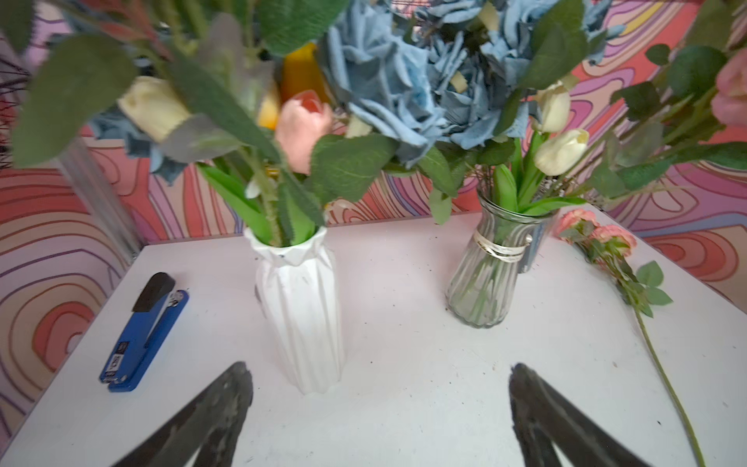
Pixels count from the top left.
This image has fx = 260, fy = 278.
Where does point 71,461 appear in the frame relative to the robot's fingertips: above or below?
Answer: below
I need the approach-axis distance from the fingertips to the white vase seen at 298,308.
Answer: 4.8 in
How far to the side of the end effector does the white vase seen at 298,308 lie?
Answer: left: 2.7 in
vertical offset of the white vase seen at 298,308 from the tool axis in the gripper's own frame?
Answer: down: 3.1 in
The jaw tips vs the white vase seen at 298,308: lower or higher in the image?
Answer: lower
